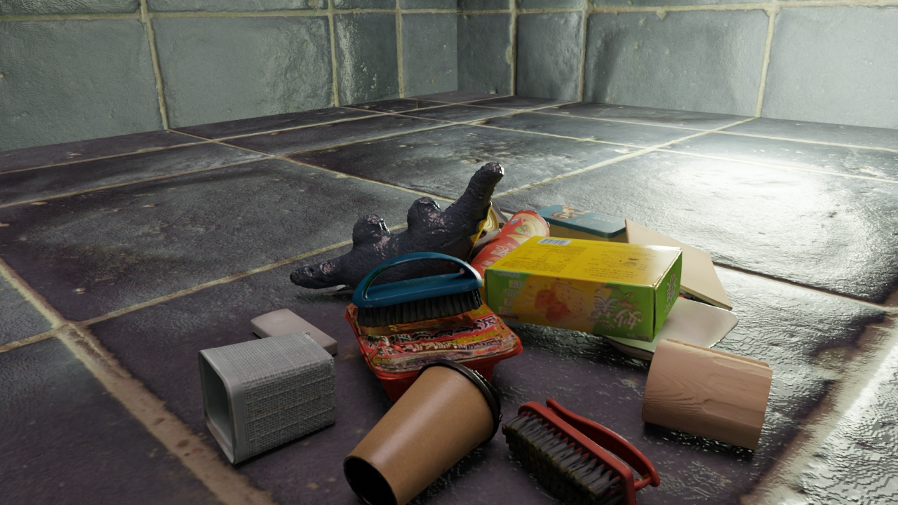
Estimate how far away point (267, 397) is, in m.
0.60
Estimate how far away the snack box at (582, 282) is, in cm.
81.2
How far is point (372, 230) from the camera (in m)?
0.86
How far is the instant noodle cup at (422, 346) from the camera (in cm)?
73.1
